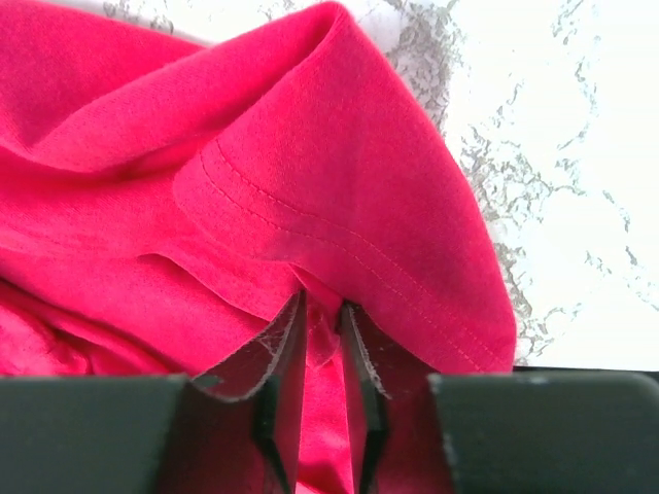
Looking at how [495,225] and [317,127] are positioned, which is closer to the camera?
[317,127]

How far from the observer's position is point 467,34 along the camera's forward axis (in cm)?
11.5

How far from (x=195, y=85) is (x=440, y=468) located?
4.22 inches

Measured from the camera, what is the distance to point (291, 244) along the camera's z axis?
122 millimetres

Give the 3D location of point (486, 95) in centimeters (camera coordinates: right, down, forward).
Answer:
(4.8, -4.6, 12.1)

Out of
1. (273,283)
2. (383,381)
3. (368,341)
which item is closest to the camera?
(383,381)

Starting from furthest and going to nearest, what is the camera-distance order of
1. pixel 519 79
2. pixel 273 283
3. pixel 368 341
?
1. pixel 273 283
2. pixel 519 79
3. pixel 368 341

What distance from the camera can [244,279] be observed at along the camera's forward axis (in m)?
0.15

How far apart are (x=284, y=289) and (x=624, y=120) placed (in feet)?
0.40

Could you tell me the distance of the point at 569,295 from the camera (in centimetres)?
14.1

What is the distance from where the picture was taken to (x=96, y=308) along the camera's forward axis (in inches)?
6.50

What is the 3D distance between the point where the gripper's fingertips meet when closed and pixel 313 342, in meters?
0.02

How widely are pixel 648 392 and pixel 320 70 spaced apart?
0.09 meters

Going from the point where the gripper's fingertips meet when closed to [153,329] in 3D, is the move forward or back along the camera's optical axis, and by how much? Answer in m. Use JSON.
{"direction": "forward", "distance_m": 0.018}

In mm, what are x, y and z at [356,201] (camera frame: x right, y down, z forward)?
(9, -14, 121)

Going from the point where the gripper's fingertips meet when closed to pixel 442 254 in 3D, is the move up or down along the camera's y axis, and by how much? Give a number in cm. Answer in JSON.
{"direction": "up", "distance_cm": 1.9}

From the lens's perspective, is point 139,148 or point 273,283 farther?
point 273,283

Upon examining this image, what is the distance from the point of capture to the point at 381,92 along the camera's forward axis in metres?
0.11

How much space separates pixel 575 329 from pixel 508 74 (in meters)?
0.09

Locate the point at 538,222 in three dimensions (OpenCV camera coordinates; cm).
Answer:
(7.0, -0.8, 13.3)

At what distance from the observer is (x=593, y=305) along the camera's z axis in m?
0.14

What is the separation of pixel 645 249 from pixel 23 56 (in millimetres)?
201

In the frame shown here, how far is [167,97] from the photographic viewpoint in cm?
10.9

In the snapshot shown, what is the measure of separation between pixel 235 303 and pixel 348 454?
0.08 meters

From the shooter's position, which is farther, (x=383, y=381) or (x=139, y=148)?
(x=139, y=148)

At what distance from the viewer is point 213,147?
10.8cm

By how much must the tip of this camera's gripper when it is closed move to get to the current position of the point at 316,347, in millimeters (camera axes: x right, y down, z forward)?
(-2, 18, 7)
